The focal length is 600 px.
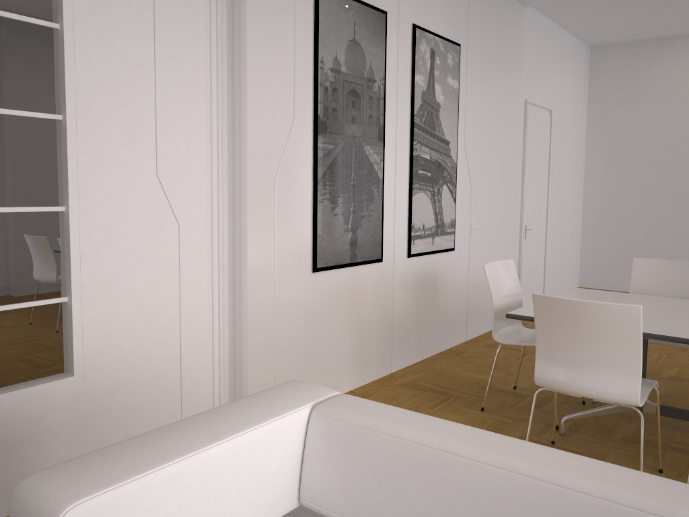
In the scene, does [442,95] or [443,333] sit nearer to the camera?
[442,95]

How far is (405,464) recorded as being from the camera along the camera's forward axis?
1327mm

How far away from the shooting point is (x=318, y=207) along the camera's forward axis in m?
3.75

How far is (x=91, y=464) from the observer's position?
3.83 feet

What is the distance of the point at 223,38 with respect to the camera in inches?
130

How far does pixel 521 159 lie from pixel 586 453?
4252mm

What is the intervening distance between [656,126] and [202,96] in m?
7.13

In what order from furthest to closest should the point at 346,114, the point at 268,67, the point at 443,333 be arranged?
the point at 443,333
the point at 346,114
the point at 268,67

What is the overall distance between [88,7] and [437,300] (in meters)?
3.47

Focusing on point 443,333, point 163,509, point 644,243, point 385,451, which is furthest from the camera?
point 644,243

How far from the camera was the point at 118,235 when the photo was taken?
9.39ft

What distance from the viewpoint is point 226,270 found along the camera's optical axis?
11.2 ft

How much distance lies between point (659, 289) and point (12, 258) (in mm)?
4080

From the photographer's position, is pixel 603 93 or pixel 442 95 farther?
pixel 603 93

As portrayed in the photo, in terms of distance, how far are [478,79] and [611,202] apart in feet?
13.7

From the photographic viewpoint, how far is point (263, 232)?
340 centimetres

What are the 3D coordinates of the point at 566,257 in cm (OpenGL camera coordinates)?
(312, -16, -838)

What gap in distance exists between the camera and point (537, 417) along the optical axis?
372 cm

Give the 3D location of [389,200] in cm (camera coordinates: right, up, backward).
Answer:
(34, 34, -442)

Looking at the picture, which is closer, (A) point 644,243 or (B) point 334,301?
(B) point 334,301

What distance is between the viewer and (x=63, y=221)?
269 centimetres

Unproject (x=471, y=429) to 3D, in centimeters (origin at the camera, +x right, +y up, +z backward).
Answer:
(29, -42, -136)

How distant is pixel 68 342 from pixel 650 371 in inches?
167
